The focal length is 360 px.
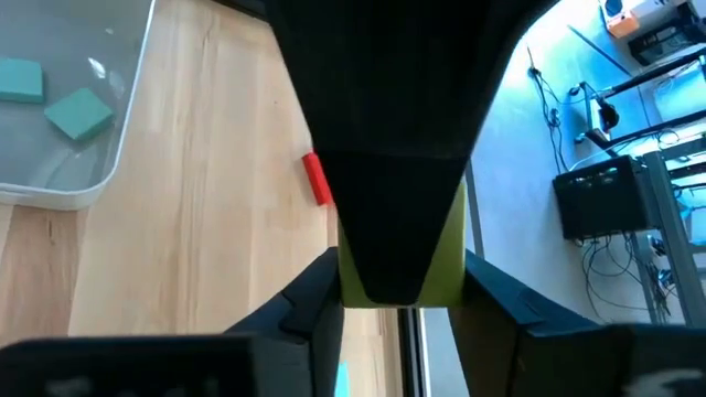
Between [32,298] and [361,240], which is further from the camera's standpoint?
[32,298]

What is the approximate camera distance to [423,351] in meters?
0.443

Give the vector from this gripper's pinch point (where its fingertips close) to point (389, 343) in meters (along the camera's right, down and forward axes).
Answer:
(0.026, 0.157, 0.325)

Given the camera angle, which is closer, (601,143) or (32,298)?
(32,298)

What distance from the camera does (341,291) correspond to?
0.282 feet

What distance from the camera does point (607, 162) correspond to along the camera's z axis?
2411 mm

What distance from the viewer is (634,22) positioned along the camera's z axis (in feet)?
13.382

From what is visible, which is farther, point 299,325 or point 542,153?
point 542,153

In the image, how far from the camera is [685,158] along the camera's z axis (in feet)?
8.293

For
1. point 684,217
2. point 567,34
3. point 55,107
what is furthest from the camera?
point 567,34

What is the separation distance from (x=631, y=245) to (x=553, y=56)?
1753 mm

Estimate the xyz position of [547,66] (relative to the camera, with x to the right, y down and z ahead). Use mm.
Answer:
(1637, -1154, 3107)

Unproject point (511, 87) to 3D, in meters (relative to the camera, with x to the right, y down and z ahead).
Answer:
(1.124, -0.827, 2.654)

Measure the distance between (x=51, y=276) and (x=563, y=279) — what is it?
2.717 m

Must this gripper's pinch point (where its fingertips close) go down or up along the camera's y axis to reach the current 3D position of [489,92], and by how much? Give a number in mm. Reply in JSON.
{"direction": "up", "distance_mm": 33}

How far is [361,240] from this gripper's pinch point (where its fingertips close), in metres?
0.042

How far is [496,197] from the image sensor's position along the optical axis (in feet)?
7.190

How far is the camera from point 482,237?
6.607ft

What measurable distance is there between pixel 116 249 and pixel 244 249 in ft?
0.353

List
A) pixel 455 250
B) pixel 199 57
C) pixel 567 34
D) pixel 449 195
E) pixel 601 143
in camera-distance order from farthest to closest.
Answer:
pixel 567 34
pixel 601 143
pixel 199 57
pixel 455 250
pixel 449 195

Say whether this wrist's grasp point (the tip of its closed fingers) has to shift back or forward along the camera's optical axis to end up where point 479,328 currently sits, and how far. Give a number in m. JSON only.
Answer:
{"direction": "back", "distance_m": 0.034}

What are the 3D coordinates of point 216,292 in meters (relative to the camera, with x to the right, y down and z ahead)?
(-0.134, 0.088, 0.334)

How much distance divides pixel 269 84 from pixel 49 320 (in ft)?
0.997

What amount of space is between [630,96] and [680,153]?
4.475ft

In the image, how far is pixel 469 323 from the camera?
80mm

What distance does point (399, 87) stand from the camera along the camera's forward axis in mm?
47

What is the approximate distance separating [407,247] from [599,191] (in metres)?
2.854
